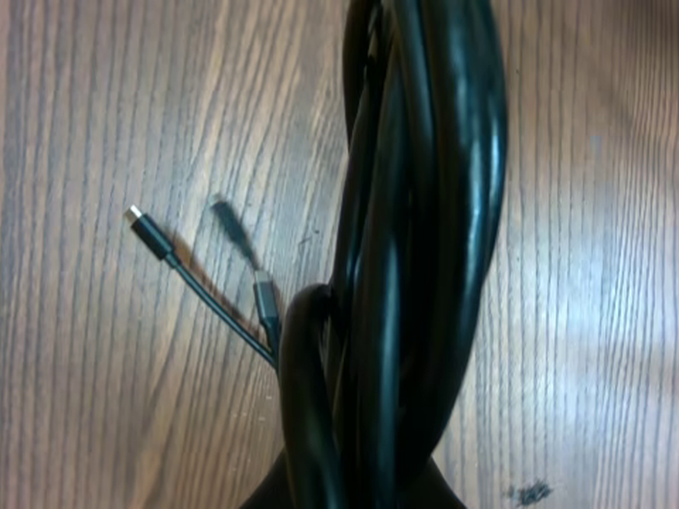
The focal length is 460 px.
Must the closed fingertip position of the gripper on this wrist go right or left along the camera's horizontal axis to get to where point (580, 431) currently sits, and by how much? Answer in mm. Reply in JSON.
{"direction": "right", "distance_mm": 154}

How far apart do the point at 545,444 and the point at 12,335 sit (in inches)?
12.81

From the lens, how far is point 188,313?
273mm

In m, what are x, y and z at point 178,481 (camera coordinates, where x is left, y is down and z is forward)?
(0.091, 0.130, 0.267)

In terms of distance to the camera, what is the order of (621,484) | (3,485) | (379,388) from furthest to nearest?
1. (621,484)
2. (3,485)
3. (379,388)

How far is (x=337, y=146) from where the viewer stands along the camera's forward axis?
0.942ft

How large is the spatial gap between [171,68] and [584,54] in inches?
10.77

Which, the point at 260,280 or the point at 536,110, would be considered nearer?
the point at 260,280

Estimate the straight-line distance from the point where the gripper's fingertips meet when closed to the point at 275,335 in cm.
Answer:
18.6

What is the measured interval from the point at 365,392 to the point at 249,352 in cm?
22.0

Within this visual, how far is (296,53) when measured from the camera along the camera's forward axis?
0.949 ft

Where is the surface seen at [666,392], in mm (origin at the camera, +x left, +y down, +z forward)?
(-223, 94, 298)

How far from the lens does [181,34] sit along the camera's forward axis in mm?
283

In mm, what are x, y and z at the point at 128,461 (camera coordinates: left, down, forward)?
(119, 117, 265)

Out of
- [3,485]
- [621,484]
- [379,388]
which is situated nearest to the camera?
[379,388]

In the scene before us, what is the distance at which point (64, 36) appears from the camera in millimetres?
277

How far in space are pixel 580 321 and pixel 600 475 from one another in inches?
4.01

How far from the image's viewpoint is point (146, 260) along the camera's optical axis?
0.273 m

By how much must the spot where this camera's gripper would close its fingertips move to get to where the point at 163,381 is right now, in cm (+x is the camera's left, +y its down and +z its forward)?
(10.5, 3.9, 17.4)

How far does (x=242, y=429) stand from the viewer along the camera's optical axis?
0.892 feet

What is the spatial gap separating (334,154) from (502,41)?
140 mm

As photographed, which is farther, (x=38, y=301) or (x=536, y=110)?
(x=536, y=110)

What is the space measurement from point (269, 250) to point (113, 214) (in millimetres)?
91

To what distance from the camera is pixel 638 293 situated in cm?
30.1

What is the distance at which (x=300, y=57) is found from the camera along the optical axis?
0.949 ft

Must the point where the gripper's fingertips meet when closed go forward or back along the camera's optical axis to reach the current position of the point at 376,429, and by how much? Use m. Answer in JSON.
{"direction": "back", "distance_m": 0.030}

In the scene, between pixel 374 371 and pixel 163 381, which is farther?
pixel 163 381
